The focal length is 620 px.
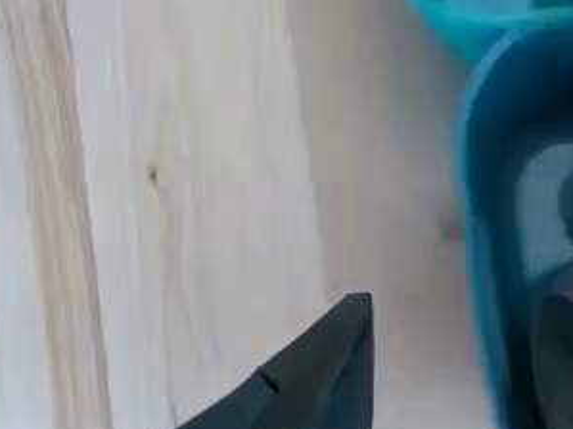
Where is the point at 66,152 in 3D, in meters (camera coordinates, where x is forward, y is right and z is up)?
(0.278, -0.088, 0.026)

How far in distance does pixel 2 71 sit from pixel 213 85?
0.095 metres

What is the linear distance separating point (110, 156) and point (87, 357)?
0.268 ft

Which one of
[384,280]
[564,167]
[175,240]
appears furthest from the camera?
[175,240]

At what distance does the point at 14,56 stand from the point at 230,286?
137 mm

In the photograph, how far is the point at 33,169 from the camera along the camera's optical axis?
282 millimetres

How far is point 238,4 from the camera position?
260 millimetres

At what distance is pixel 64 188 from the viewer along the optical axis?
27.7 centimetres

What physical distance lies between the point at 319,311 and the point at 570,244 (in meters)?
0.096

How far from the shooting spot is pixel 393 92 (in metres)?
0.237

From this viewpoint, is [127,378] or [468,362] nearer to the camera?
[468,362]

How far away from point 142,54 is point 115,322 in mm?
109

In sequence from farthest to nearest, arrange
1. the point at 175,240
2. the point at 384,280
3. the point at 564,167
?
the point at 175,240 > the point at 384,280 > the point at 564,167

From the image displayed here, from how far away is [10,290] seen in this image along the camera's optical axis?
0.923 feet

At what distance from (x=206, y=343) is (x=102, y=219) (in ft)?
0.219

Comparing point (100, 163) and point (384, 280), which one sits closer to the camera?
point (384, 280)

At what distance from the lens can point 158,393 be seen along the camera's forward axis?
10.16 inches

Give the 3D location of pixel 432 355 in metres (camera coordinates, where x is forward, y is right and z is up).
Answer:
(0.226, 0.054, -0.052)

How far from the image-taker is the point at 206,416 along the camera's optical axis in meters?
0.068

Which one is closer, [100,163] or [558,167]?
[558,167]

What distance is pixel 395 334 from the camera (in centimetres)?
23.0

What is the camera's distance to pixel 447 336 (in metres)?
0.225

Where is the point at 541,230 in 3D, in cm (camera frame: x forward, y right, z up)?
(21.2, 9.1, -0.6)
